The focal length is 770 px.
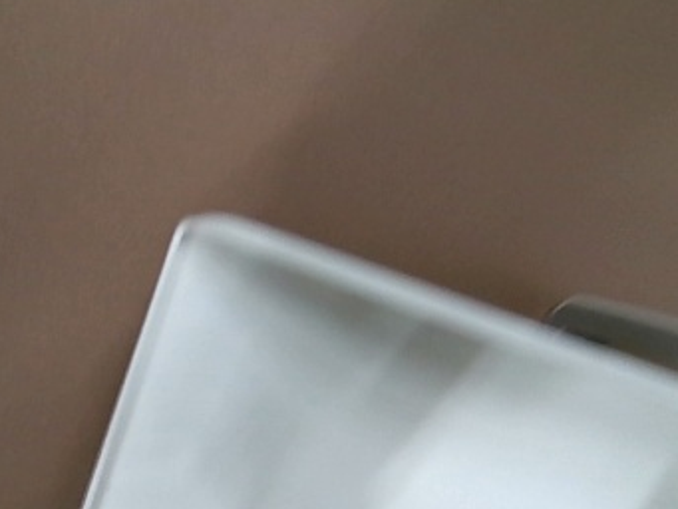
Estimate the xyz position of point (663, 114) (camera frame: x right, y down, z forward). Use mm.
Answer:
(126, -54, 317)

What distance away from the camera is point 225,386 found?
0.280 meters

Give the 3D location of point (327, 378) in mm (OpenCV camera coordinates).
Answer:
(-5, 47, 287)

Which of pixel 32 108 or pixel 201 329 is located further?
pixel 201 329

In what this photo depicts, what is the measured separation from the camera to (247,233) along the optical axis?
27.7 cm

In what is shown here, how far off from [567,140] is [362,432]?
5.38 inches

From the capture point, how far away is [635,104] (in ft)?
1.026

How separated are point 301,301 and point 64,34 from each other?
0.122 meters

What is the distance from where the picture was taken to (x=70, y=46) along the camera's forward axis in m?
0.255

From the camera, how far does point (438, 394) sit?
28.6 cm

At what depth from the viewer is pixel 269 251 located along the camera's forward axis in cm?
27.9

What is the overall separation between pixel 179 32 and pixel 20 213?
3.23 inches

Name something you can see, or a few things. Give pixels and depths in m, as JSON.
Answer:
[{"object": "open drawer", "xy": [428, 498], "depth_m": 0.280}]

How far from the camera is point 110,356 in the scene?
27.1cm

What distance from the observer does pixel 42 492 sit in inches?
10.63

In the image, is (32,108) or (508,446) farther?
(508,446)

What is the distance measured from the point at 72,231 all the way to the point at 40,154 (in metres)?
0.028
